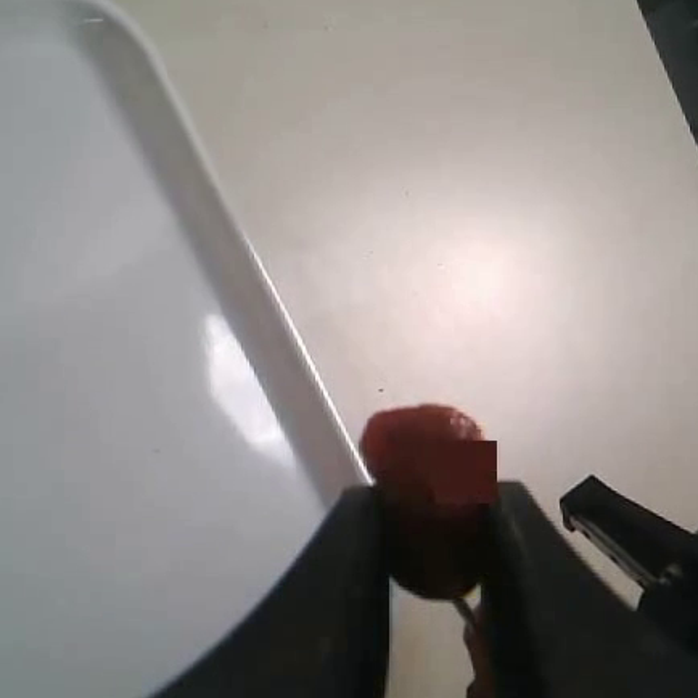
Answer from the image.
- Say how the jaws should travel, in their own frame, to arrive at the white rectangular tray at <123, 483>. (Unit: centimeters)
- 9.4 centimeters to the left, 5.8 centimeters down, 11.3 centimeters forward
